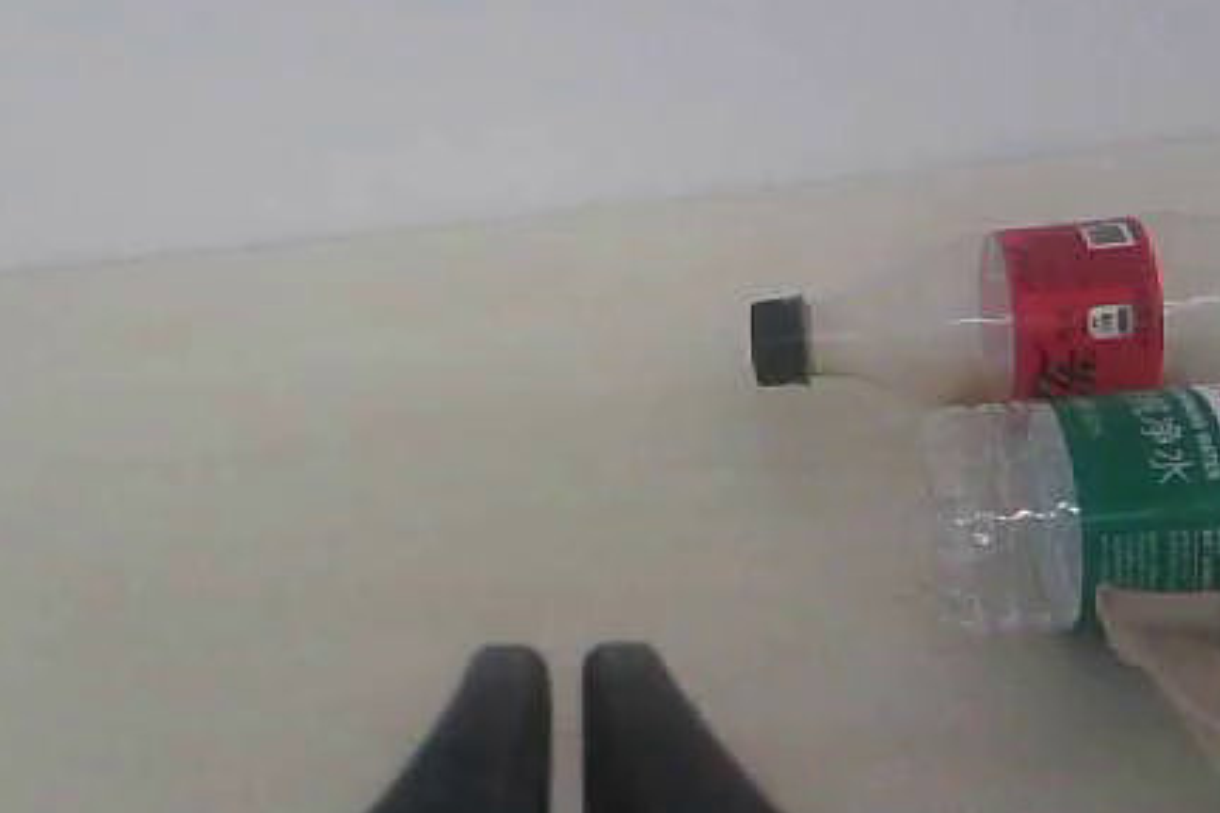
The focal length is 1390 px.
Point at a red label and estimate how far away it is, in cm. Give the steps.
Position in the image: (1088, 309)
Opposite edges: (1013, 316), (1162, 298)
Apparent span = sqrt((1162 - 1013)**2 + (316 - 298)**2) = 150 px
Physical span ~ 4.5 cm
Depth = focal length * physical span / apparent span = 1390 * 4.5 / 150 = 41.7 cm
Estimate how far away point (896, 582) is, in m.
0.417
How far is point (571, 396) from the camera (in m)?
0.539
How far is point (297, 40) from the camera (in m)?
0.650
